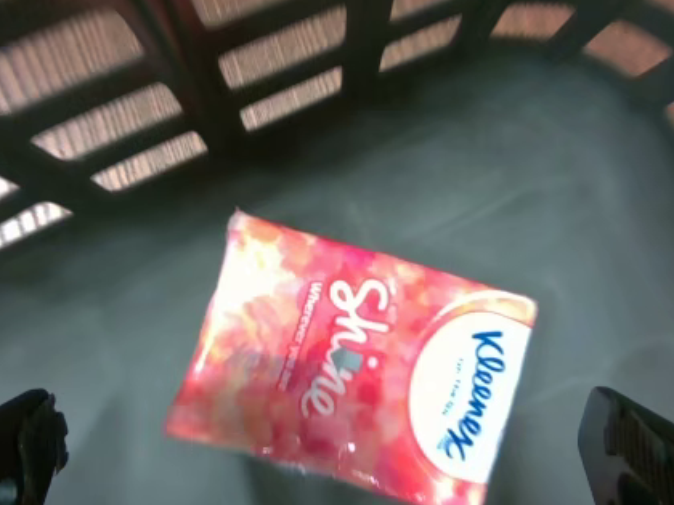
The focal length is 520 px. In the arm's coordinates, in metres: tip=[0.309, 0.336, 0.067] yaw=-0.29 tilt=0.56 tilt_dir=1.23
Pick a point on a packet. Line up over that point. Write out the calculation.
Packet: pixel (355, 374)
Where the gripper would land: (315, 400)
Error right in the picture ≈ 0.009 m
Error up in the picture ≈ 0.006 m
Picture right, in the arm's axes = (cos(yaw), sin(yaw)) = (cos(-0.29), sin(-0.29)) = (0.958, -0.286)
Picture up, in the arm's axes = (-sin(yaw), cos(yaw)) = (0.286, 0.958)
Move = error right * picture right + error up * picture up = 0.009 * (0.958, -0.286) + 0.006 * (0.286, 0.958) = (0.010, 0.003) m
Target = tip + move = (0.309, 0.336) + (0.010, 0.003) = (0.319, 0.339) m
Distance to move = sqrt(0.010^2 + 0.003^2) = 0.010 m
Lined up before moving (within 0.02 m)? 0.010 < 0.02, so yes
